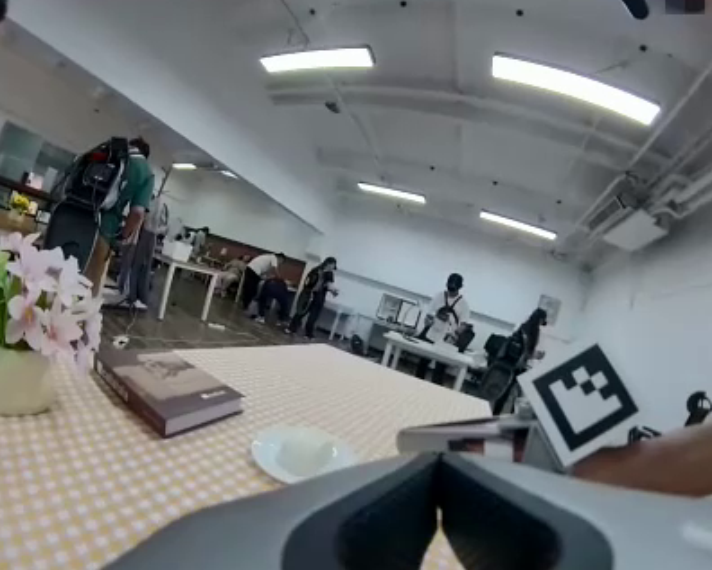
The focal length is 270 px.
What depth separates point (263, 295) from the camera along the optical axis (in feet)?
16.920

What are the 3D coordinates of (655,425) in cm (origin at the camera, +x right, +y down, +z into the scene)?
(274.2, 128.8, 134.4)

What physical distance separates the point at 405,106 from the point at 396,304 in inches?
121.37

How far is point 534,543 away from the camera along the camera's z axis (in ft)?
0.142

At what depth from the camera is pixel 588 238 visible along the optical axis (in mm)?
3388

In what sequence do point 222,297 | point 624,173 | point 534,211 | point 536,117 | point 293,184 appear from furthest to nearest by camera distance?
1. point 222,297
2. point 293,184
3. point 534,211
4. point 536,117
5. point 624,173

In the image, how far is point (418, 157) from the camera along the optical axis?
4110 mm

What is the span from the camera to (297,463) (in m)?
0.362

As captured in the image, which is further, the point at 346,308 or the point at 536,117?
the point at 346,308

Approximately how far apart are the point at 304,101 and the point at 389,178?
202.4 cm

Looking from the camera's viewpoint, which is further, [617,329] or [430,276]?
[430,276]

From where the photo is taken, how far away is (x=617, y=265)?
313.4cm

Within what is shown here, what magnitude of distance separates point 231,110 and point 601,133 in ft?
14.307

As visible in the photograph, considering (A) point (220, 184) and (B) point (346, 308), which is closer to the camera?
(B) point (346, 308)

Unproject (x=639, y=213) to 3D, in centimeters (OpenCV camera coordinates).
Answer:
(295.2, -92.2, 192.2)

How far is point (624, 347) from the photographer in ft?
7.592

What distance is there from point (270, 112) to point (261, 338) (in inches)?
130.41

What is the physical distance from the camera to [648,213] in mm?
1844

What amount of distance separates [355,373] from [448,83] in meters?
3.209

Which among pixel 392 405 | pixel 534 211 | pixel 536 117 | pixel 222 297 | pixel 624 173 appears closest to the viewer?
pixel 392 405

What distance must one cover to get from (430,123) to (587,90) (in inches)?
88.74

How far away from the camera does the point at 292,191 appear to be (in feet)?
16.126

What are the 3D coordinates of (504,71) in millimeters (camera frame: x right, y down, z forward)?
(920, -1553, 1489)
